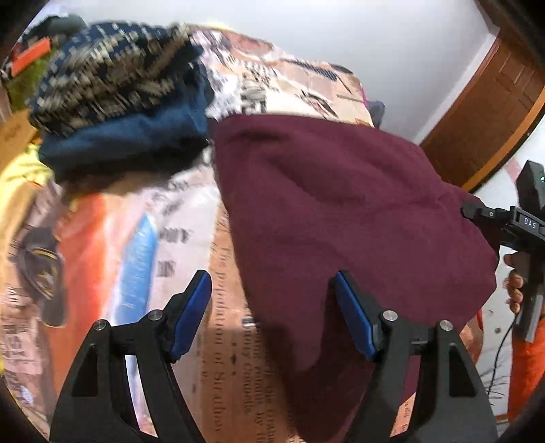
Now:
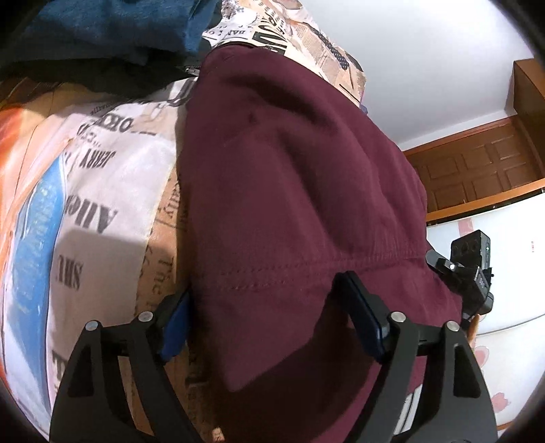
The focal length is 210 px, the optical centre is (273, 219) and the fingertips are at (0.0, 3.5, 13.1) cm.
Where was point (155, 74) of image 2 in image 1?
[188, 150]
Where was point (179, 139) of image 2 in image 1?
[218, 182]
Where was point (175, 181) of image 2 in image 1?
[223, 206]
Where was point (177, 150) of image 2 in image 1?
[218, 189]
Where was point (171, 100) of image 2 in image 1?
[204, 162]
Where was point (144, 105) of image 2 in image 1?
[189, 170]
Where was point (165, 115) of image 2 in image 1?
[204, 172]
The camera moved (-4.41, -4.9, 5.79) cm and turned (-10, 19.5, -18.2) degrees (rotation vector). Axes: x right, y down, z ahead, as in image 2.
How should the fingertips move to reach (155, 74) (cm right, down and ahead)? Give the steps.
In image 1: (188, 150)
Lens distortion: too large to triangulate
Depth: about 11.5 cm
Right of the camera: about -9.2 cm
Down from the camera: about -11.4 cm
From the fingertips = (right, down, depth) - fingertips = (-9.2, -11.4, 11.5) - (0.0, 3.5, 13.1) = (-9.2, -14.9, -1.6) cm
If I closed now, would that point be between the fingertips? no
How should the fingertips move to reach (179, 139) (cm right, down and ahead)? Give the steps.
In image 1: (218, 182)
Lens distortion: too large to triangulate
Depth: about 11.9 cm
Right of the camera: about -6.1 cm
Down from the camera: about -5.2 cm
From the fingertips = (right, down, depth) - fingertips = (-6.1, -5.2, 11.9) - (0.0, 3.5, 13.1) = (-6.1, -8.7, -1.2) cm
If I closed now, would that point be between the fingertips? no
